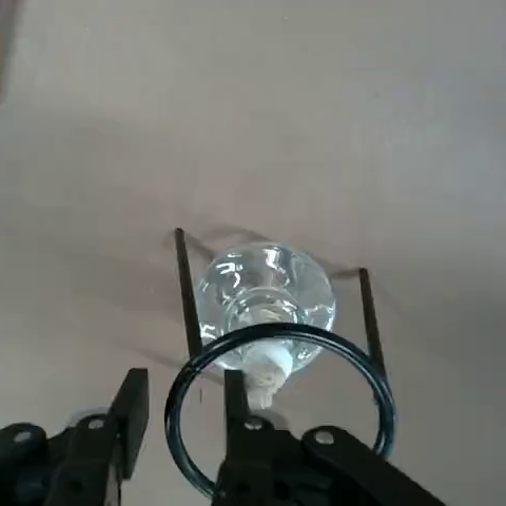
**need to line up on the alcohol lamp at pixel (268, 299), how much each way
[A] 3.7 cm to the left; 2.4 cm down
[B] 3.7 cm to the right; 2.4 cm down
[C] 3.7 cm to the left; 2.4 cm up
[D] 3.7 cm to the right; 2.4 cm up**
[D]

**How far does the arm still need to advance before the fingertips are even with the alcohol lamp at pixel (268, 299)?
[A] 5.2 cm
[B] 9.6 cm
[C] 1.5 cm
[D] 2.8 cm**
[A]

